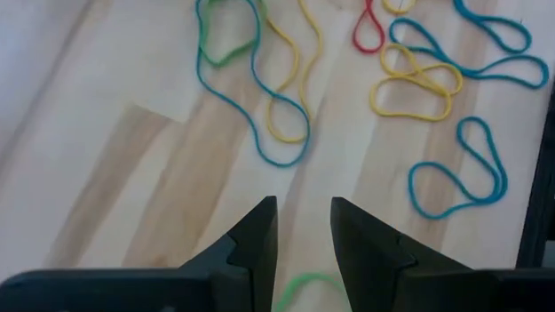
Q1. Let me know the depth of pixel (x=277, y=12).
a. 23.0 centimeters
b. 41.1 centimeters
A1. a

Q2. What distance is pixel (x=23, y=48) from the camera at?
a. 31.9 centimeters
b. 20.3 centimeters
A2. b

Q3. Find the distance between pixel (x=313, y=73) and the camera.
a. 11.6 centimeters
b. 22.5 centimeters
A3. b

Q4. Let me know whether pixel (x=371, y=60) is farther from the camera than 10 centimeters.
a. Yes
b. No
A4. a

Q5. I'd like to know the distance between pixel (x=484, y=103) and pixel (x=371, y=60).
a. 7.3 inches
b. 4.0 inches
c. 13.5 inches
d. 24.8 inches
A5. b

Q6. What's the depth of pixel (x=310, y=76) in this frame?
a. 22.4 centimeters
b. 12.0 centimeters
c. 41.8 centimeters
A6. a

